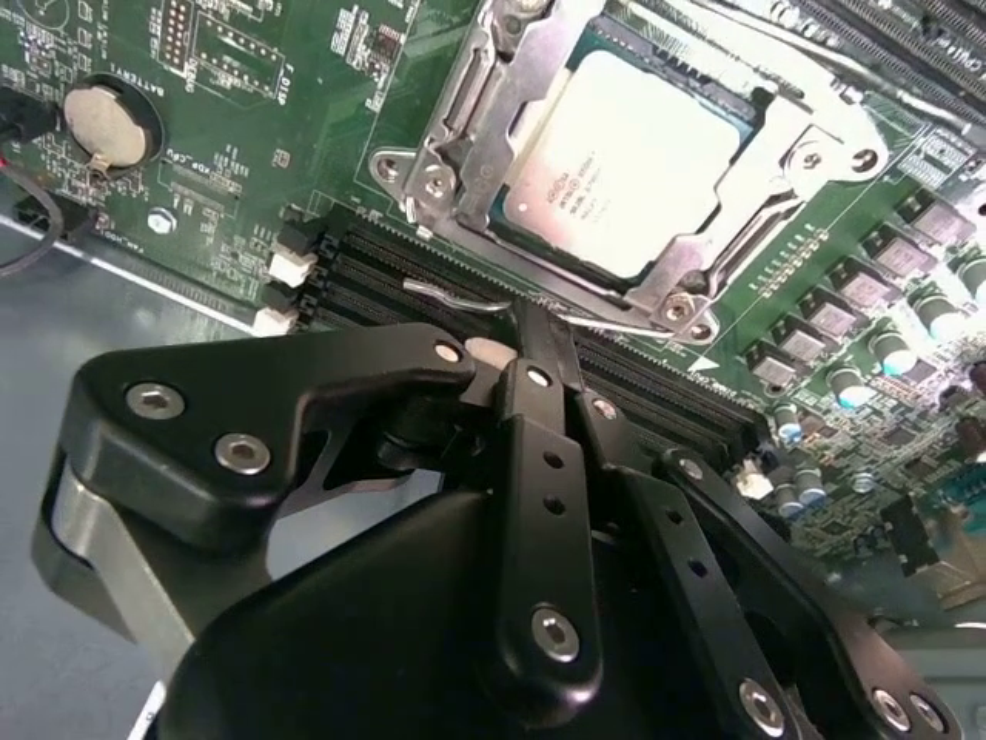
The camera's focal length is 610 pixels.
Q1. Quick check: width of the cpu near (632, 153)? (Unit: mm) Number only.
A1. 44

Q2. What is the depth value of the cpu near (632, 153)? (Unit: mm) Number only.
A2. 135

